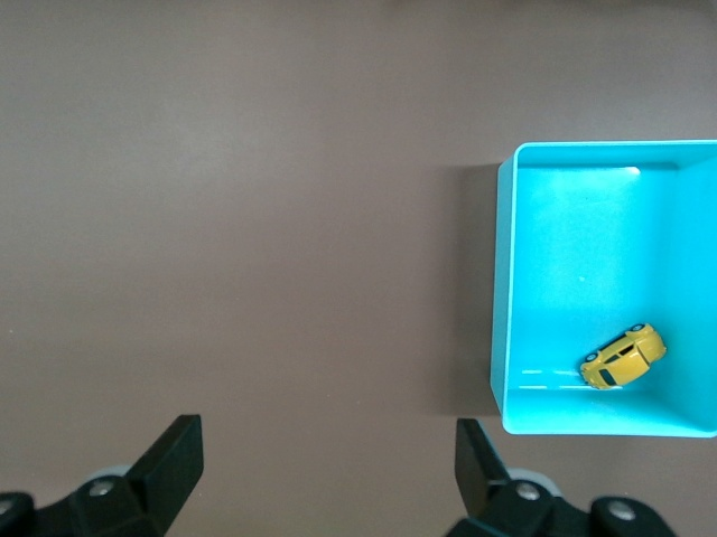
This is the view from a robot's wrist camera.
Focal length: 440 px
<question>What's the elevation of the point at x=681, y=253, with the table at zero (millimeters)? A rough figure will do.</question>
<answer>21 millimetres</answer>
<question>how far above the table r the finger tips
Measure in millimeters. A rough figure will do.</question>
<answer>415 millimetres</answer>
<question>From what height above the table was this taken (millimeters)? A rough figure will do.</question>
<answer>568 millimetres</answer>
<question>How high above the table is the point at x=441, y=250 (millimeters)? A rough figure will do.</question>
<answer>0 millimetres</answer>
